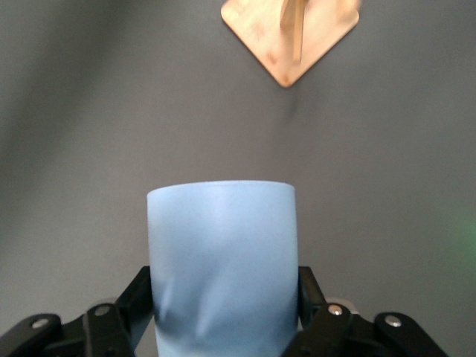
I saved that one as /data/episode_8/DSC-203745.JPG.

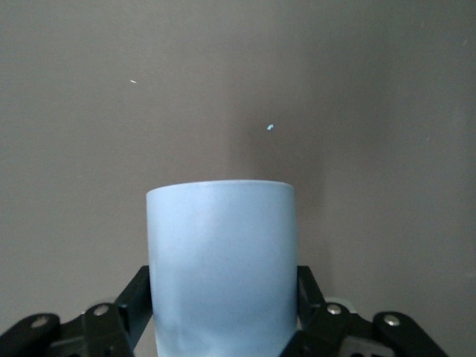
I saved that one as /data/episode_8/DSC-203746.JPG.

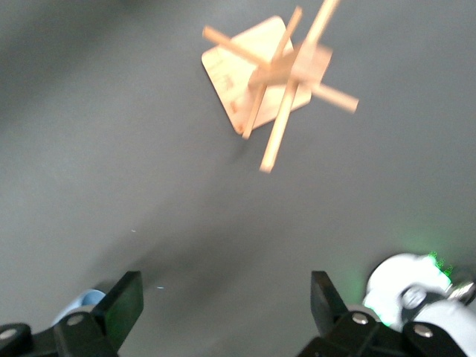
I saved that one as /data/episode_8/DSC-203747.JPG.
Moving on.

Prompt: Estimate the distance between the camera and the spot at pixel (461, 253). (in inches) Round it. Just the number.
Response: 27

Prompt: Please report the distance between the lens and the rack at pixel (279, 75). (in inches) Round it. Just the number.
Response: 11

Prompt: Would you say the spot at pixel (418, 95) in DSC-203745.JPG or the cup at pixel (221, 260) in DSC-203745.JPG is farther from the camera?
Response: spot at pixel (418, 95) in DSC-203745.JPG

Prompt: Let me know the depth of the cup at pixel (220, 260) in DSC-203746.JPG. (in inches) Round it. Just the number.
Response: 4

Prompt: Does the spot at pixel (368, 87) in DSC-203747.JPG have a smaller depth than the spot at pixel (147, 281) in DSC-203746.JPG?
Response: No

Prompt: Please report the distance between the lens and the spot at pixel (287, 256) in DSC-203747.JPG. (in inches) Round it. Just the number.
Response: 26

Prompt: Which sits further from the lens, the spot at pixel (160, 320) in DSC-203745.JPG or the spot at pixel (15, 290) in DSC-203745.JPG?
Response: spot at pixel (15, 290) in DSC-203745.JPG

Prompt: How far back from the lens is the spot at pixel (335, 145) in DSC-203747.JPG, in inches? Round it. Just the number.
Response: 24

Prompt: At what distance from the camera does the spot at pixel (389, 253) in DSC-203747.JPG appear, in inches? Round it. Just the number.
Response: 27

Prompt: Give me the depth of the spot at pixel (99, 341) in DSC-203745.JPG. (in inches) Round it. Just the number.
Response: 4

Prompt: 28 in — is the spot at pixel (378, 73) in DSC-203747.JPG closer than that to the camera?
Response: Yes

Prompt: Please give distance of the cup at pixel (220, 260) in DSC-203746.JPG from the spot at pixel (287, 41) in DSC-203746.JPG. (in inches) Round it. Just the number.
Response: 10

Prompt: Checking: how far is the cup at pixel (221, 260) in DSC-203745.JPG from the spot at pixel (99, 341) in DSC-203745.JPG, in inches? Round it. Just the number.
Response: 2

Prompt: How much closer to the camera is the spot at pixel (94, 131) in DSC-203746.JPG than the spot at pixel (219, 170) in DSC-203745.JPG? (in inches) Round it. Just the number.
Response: 9

